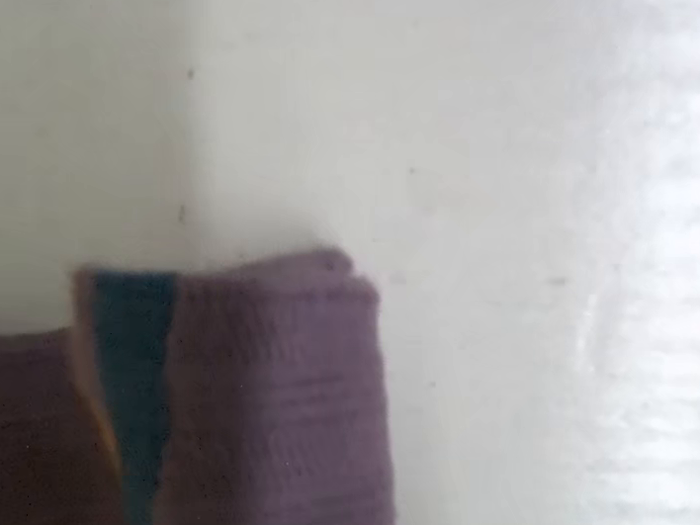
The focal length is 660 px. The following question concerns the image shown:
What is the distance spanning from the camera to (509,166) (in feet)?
0.314

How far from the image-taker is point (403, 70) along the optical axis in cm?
9.6

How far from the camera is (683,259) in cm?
9.5

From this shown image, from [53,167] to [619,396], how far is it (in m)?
0.090

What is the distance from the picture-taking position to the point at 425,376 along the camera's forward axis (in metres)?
0.098

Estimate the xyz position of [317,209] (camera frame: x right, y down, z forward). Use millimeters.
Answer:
(-5, -7, 98)

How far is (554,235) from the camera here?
96 millimetres

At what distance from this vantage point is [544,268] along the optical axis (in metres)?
0.096

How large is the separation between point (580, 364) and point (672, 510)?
0.025 meters

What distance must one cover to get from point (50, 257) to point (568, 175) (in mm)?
78

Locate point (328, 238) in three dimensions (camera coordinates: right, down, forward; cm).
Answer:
(-0.3, -0.3, 9.8)

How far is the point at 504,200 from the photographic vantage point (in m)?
0.096

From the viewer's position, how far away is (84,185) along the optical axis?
101 millimetres

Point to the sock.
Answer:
(278, 483)
